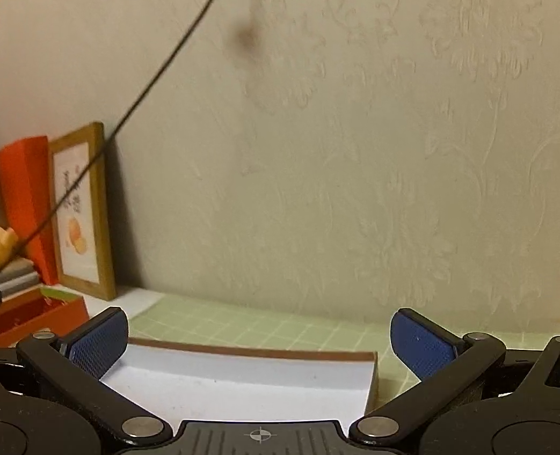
**Question:** closer one? point 532,101 / point 211,317
**Answer:** point 532,101

**Question:** how far is point 67,45 from point 531,313 in real life
**Answer:** approximately 99.5 cm

**Question:** When you look at this photo, can you tell me which of the two, point 531,313 or point 67,45, is positioned farther away from the camera that took it?
**Answer:** point 67,45

**Question:** How far back from the lens is point 4,123?
**Answer:** approximately 106.2 cm

**Question:** How far from the camera would you say point 293,34 is?
**Answer:** approximately 47.6 cm

**Question:** In the actual world, point 293,34 is how far from point 4,123?
**Answer:** approximately 109.6 cm

